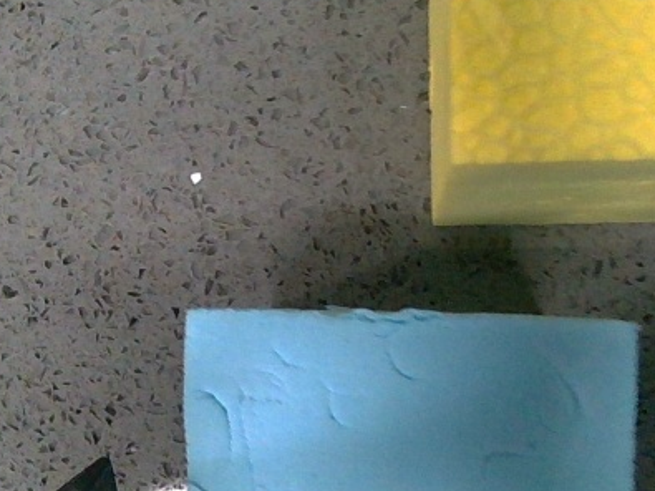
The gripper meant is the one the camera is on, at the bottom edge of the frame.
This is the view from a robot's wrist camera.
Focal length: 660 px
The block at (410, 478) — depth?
83 mm
